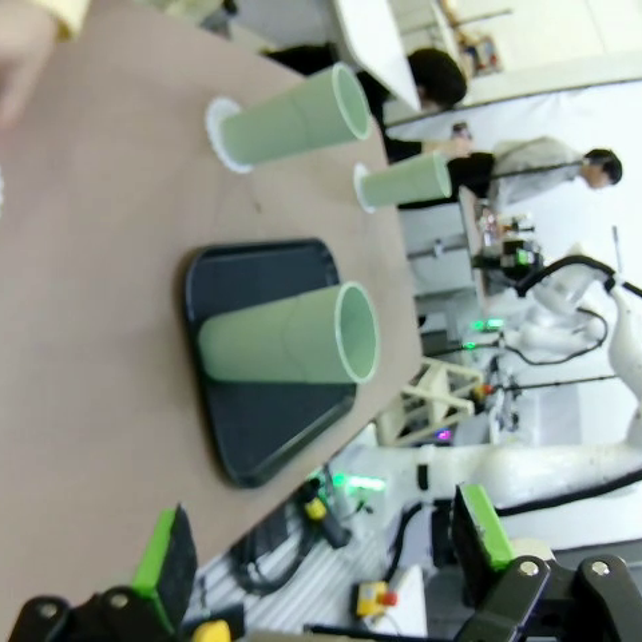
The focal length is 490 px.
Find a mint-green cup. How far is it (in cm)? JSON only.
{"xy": [310, 337], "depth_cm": 39.5}
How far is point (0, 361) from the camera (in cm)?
30.1
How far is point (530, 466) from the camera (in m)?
0.817
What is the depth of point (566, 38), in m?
3.397
